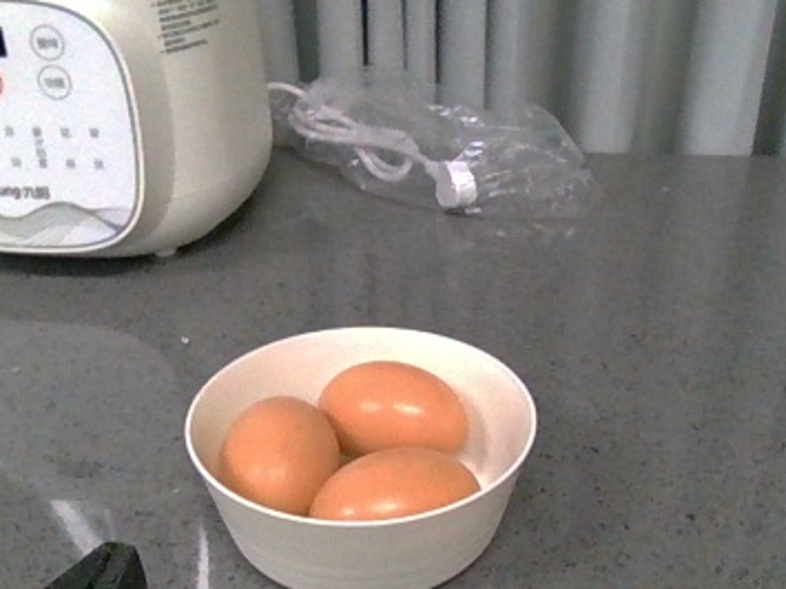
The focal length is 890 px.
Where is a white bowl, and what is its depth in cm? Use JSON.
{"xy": [326, 559], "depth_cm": 26.5}
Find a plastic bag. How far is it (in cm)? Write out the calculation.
Location: (408, 147)
Edge pixels: (418, 205), (442, 100)
Size in the image = sqrt((442 - 418)**2 + (205 - 100)**2) = 108 px
Actual size ~ 7.3 cm
Distance from the camera = focal length * actual size / size in the image = 890 * 7.3 / 108 = 60.2 cm
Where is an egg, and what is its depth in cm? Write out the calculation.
Location: (399, 481)
Edge pixels: (324, 483), (477, 483)
Size in the image = 477 - 324 = 153 px
Actual size ~ 4.9 cm
Distance from the camera = focal length * actual size / size in the image = 890 * 4.9 / 153 = 28.5 cm
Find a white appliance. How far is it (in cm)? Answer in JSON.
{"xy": [60, 60], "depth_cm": 43.0}
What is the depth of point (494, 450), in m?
0.32
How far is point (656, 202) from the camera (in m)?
0.62
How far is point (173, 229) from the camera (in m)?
0.50
